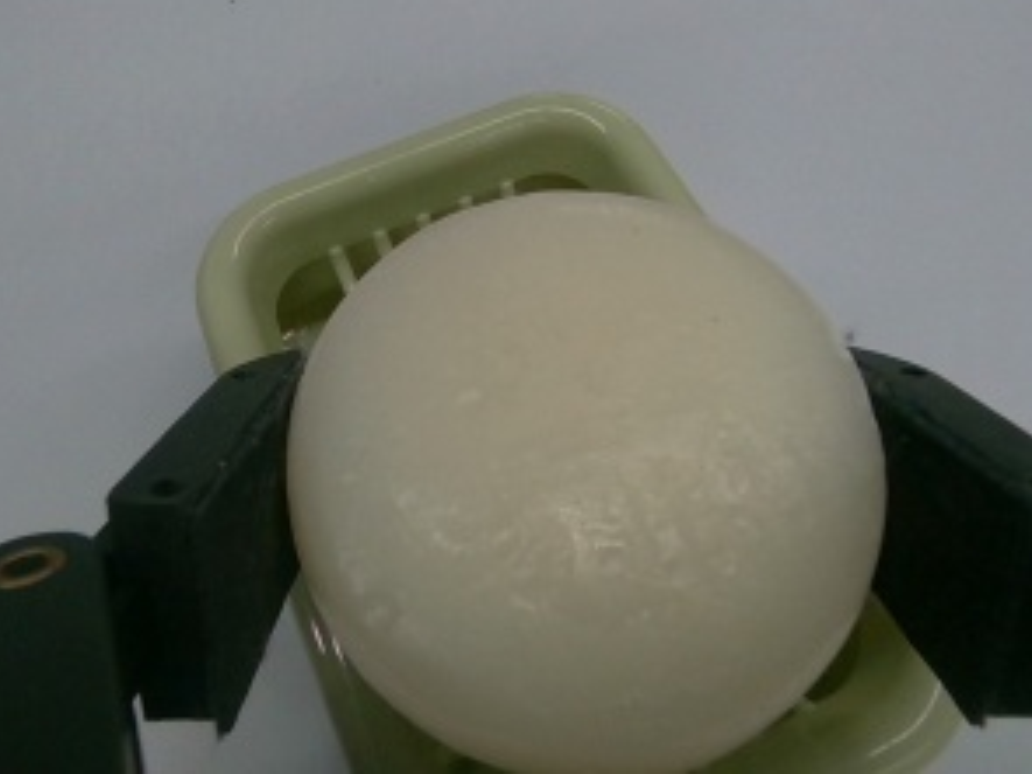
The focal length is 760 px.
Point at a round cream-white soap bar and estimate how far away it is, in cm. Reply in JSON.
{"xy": [585, 495], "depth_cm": 7.0}
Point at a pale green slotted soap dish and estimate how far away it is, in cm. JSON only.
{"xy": [274, 278], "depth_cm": 13.4}
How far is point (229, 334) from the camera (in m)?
0.122
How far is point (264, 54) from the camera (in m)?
0.188
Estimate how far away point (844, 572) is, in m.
0.074
